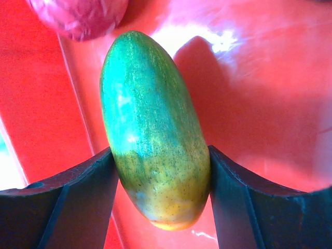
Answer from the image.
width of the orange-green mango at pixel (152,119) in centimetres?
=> 5.1
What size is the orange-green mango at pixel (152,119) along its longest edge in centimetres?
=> 11.4
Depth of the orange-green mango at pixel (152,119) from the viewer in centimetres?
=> 10.1
